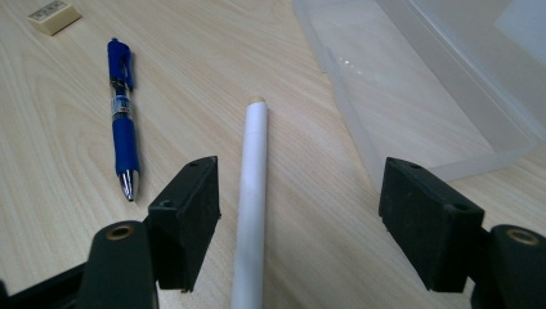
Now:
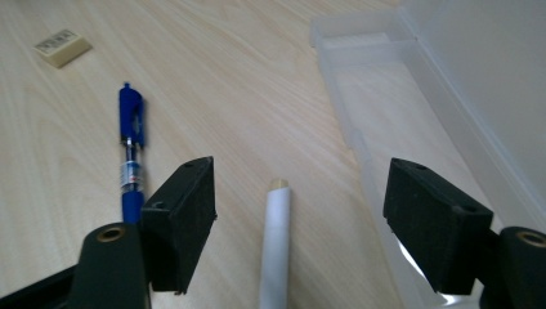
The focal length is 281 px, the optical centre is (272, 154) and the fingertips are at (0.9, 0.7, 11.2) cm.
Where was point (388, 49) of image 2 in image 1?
out of view
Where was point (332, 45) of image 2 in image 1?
out of view
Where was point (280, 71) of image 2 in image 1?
[257, 18]
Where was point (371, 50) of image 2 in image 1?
out of view
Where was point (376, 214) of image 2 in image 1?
[350, 121]
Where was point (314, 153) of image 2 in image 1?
[291, 79]
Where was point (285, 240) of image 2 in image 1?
[263, 142]
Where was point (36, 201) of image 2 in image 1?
[37, 139]
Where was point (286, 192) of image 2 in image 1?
[263, 105]
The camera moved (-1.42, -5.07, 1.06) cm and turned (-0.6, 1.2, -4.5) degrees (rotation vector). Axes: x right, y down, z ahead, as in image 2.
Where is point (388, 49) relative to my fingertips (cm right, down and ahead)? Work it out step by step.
In image 1: out of view, so can't triangulate
Depth ≈ 21.7 cm
Right of the camera = (x - centre x) * depth / focal length = (388 - 272) * 21.7 / 281 = 9.0 cm
Down from the camera = (y - centre y) * depth / focal length = (49 - 154) * 21.7 / 281 = -8.1 cm
From the fingertips = (right, down, depth) - fingertips = (9.0, -8.1, 21.7) - (0.9, 0.7, 11.2) = (8.1, -8.8, 10.5) cm
Between the fingers? no
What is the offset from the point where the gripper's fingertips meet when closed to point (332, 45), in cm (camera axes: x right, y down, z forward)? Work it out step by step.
In image 1: out of view, so can't triangulate
Depth ≈ 23.5 cm
Right of the camera = (x - centre x) * depth / focal length = (332 - 272) * 23.5 / 281 = 5.0 cm
Down from the camera = (y - centre y) * depth / focal length = (45 - 154) * 23.5 / 281 = -9.1 cm
From the fingertips = (right, down, depth) - fingertips = (5.0, -9.1, 23.5) - (0.9, 0.7, 11.2) = (4.1, -9.8, 12.3) cm
Between the fingers? no
